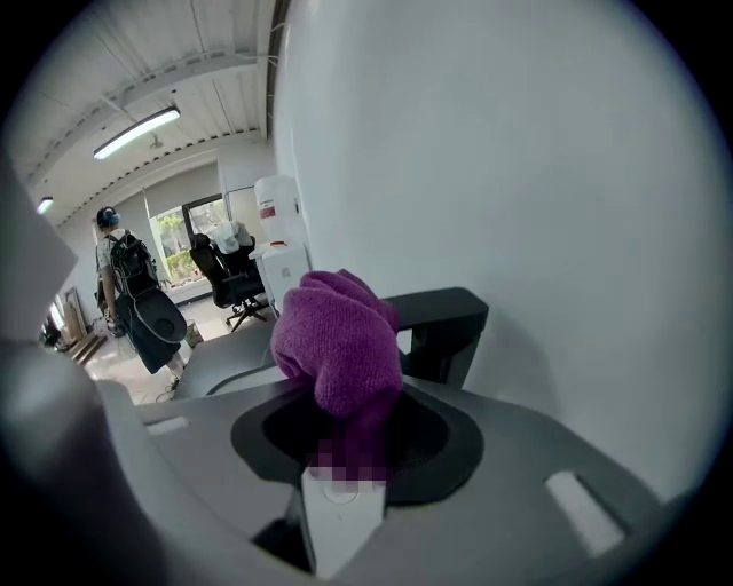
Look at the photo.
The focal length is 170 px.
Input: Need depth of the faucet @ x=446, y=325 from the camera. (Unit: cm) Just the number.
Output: 12.0
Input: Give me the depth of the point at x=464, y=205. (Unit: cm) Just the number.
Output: 15.0
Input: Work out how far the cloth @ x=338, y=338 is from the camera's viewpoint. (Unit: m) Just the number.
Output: 0.073
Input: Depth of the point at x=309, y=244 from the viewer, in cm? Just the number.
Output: 106.8
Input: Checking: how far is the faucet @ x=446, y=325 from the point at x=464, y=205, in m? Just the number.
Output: 0.122
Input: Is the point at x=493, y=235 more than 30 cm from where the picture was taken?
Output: no
